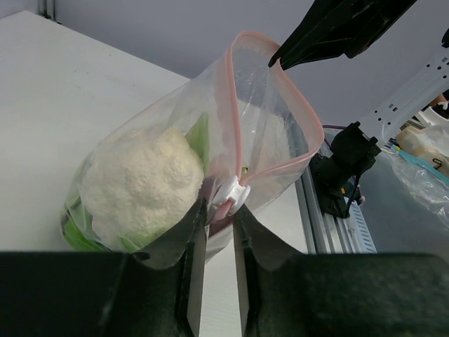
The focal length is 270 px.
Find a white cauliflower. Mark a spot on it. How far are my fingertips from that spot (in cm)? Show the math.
Where the fingertips would meet: pixel (222, 206), depth ≈ 14.9 cm
White cauliflower: pixel (142, 182), depth ≈ 20.7 cm
Forward = object depth - fingertip depth = 20.7 - 14.9 = 5.8 cm
Right of the fingertips ≈ -6.1 cm
Down from the fingertips ≈ -1.1 cm
Straight-line distance = √(forward² + right² + down²) = √(5.8² + (-6.1)² + (-1.1)²) = 8.5 cm
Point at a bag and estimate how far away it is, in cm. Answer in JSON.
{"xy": [177, 168], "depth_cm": 21.5}
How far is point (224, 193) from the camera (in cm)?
13.2
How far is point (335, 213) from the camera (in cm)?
56.7
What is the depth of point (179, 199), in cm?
21.1
